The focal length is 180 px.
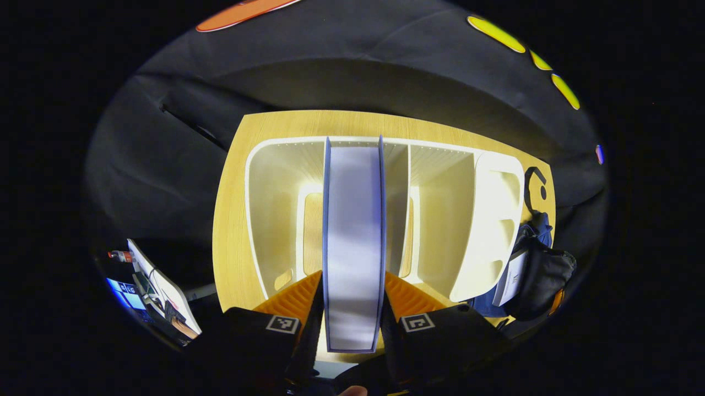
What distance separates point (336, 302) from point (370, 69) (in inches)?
13.78

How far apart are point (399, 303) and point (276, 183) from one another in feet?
0.689

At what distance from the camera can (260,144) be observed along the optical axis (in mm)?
152

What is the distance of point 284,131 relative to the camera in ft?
1.123

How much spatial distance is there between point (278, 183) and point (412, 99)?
31.1 cm

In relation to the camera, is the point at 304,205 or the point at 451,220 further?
the point at 304,205

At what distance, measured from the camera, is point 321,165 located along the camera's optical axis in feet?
0.727

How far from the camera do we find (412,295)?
0.093m

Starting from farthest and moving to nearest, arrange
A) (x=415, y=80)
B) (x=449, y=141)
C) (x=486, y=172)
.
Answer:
(x=449, y=141) → (x=415, y=80) → (x=486, y=172)

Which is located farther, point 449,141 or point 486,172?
point 449,141

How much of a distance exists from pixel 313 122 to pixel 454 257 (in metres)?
0.388

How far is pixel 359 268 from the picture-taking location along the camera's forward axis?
106mm

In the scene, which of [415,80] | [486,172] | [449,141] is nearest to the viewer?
[486,172]

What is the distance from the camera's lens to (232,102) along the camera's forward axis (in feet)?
0.974

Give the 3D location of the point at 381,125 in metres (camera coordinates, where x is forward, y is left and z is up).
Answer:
(0.345, -0.063, 0.185)

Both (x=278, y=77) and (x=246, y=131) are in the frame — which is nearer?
(x=278, y=77)

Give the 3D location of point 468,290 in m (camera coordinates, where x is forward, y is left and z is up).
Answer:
(0.174, -0.164, -0.146)

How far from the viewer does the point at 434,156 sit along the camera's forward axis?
0.573 ft

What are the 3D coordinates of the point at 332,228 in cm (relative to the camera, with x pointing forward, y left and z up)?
(11.1, 1.3, -2.1)

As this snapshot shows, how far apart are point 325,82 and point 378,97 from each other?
113 millimetres

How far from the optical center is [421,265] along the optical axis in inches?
11.42

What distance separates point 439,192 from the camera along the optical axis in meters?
0.241

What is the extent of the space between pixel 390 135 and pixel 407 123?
0.059m
